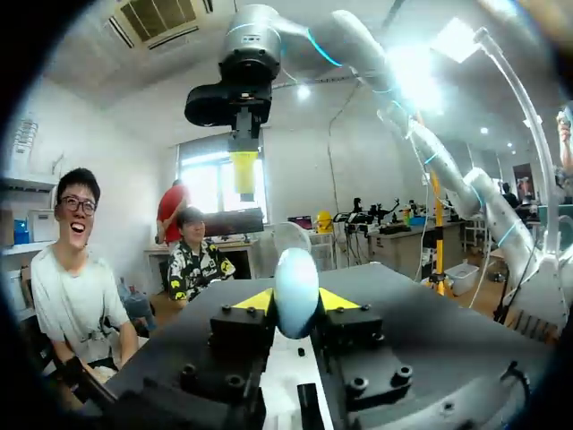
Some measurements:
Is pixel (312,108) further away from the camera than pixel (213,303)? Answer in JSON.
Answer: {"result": true}
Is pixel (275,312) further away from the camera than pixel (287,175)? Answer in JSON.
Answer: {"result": false}
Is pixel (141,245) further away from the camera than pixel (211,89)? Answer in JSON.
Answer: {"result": true}
